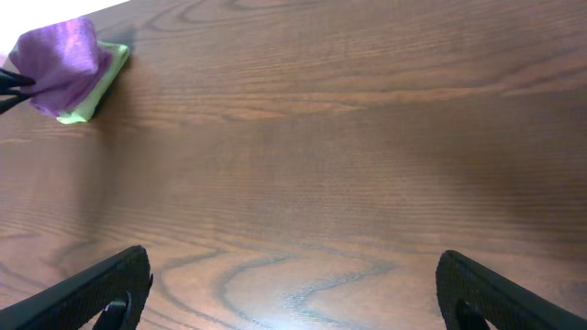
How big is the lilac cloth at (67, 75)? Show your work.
True span ≈ 14.1 cm
Edges: (49, 26), (77, 103)
Span in pixels = √((77 - 49)² + (103 - 26)²) = 82 px
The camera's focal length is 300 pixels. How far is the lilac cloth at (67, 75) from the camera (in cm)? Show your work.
Distance from the camera = focal length × true span / span in pixels = 300 × 14.1 / 82 = 51.6 cm
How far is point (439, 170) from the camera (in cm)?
30.5
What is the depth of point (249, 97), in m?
0.433
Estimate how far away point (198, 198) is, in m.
0.400
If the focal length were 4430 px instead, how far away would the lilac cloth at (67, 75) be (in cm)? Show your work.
Distance from the camera = focal length × true span / span in pixels = 4430 × 14.1 / 82 = 761.7 cm
